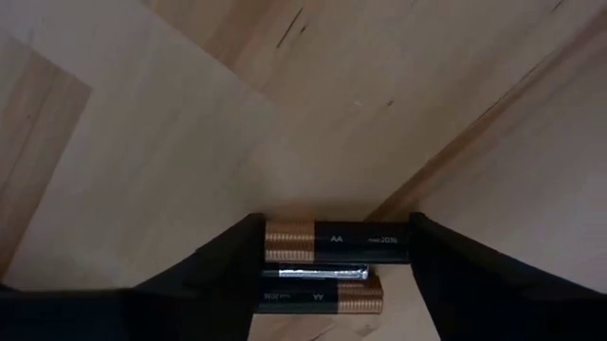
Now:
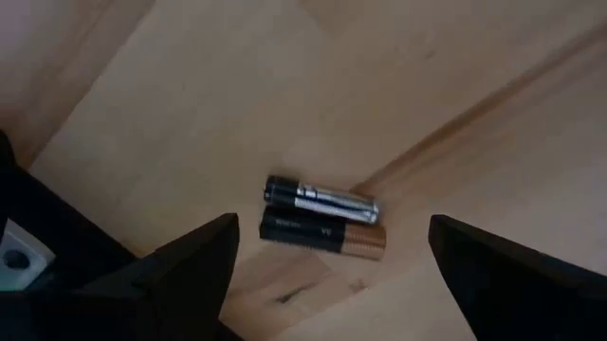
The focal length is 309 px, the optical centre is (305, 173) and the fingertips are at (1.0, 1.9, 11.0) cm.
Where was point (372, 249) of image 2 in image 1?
[369, 303]
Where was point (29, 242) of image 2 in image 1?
out of view
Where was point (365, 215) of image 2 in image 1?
[356, 273]
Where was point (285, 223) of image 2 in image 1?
[273, 296]
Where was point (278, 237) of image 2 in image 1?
[270, 310]
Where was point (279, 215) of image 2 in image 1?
[265, 288]
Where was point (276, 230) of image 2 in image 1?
[266, 304]
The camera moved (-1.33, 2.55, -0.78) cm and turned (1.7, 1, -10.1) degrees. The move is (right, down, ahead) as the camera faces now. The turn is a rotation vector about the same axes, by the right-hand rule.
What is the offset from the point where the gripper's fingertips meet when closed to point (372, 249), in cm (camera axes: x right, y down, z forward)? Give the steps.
In image 1: (369, 303)
Lens distortion: small
Without the rotation = (369, 303) rotated by (-1.7, -1, 10.1) degrees = (339, 322)
Parallax in y = 322 − 249 = 73 px
Pixels from centre = 322 − 173 = 149 px
Depth = (focal length × move down − pixels from centre × move ahead) / parallax = (309 × 2.55 − 149 × (-0.78)) / 73 = (787.95 − (-116.22)) / 73 = 904.17 / 73 = 12.4 cm
Right of the camera = (x − centre x) × depth / focal length = (372 − 305) × 12.4 / 309 = 2.7 cm
Down from the camera = (y − centre y) × depth / focal length = (249 − 173) × 12.4 / 309 = 3.0 cm
Offset = (right, down, depth) − fingertips = (2.7, 3.0, 12.4) − (1.0, 1.9, 11.0) = (1.7, 1.1, 1.4) cm
Would closing now pinch that exact spot? maybe
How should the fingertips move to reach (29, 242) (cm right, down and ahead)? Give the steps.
In image 1: out of view, so can't triangulate
Depth ≈ 11.7 cm
Right of the camera ≈ -10.6 cm
Down from the camera ≈ 2.6 cm
Offset = (right, down, depth) − fingertips = (-10.6, 2.6, 11.7) − (1.0, 1.9, 11.0) = (-11.6, 0.7, 0.7) cm
Would closing now pinch that exact spot? no
